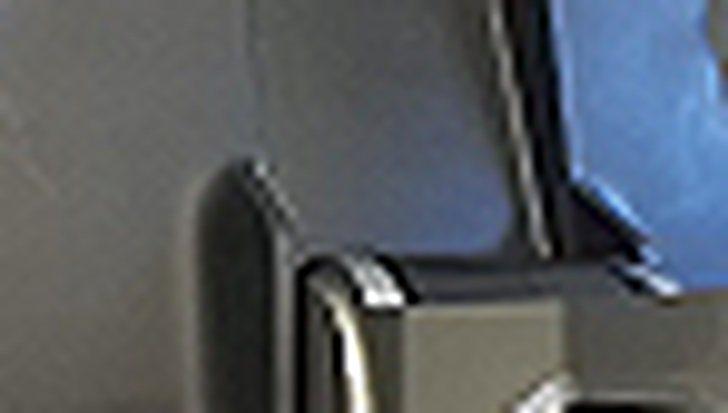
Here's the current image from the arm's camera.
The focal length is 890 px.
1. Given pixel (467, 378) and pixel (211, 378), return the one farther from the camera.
pixel (211, 378)
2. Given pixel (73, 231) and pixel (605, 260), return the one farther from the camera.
pixel (605, 260)
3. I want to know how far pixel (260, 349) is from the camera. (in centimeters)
38.8
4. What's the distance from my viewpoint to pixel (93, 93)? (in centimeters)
42.0
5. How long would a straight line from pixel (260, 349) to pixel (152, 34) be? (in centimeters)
16.7
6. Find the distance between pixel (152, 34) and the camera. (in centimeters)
44.0
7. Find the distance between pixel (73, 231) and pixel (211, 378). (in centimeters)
9.2
